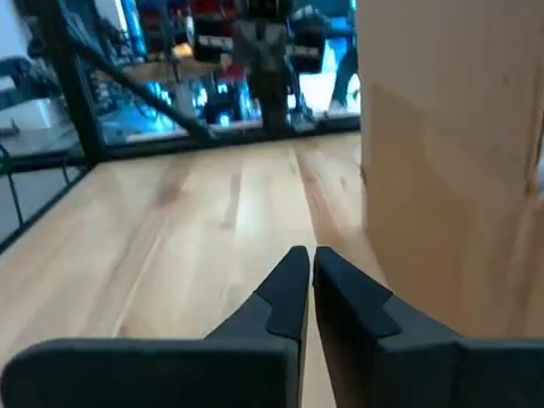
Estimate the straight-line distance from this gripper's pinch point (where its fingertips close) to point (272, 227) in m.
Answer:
0.36

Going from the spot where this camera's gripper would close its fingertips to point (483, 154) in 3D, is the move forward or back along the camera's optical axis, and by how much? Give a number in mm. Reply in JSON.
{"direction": "forward", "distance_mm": 39}

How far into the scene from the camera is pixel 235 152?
0.75m

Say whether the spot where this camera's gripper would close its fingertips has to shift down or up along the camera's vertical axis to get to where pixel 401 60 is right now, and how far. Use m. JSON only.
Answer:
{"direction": "up", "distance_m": 0.104}

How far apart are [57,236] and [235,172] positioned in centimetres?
28.5

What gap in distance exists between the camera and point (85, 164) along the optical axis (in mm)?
724

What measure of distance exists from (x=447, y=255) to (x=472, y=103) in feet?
0.27

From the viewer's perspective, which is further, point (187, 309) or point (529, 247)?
point (187, 309)

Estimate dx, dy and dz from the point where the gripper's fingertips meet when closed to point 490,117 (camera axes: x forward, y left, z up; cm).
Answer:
(3.1, -7.0, 5.3)

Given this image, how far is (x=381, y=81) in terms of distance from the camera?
0.823 feet

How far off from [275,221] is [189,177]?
0.24 metres

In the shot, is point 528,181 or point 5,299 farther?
point 5,299

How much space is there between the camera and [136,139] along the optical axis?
0.74 meters

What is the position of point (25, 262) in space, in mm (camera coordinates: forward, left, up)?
(462, 303, -72)

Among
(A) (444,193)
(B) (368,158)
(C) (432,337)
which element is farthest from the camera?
(B) (368,158)

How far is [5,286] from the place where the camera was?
1.358 ft

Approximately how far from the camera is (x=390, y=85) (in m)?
0.24

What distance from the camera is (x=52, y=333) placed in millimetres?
336

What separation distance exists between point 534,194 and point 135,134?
2.375 ft

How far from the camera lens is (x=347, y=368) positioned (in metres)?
0.07

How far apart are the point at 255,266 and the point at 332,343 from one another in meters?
0.32

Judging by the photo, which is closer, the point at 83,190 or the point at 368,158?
the point at 368,158

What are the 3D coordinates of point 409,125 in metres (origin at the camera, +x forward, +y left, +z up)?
(0.216, -0.082, 0.047)

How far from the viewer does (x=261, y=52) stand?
0.52 metres

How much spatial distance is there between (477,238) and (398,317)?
0.12m

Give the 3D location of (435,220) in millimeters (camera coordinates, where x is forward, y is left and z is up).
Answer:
(202, -92, -9)

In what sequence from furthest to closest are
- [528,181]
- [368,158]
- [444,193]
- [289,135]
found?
[289,135] → [368,158] → [444,193] → [528,181]
